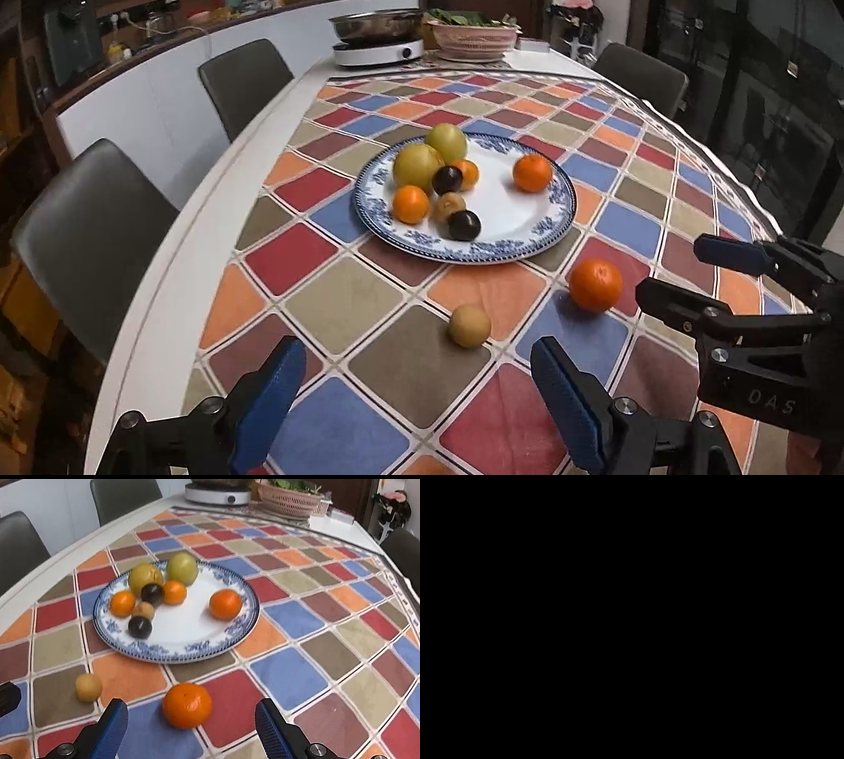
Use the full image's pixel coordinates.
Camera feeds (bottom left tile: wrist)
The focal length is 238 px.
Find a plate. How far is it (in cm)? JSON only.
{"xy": [207, 650], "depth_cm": 24.1}
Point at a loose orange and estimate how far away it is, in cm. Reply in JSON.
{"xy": [187, 705], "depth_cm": 17.7}
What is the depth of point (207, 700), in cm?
18.4
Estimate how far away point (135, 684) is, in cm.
22.6
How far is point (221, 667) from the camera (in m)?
0.243
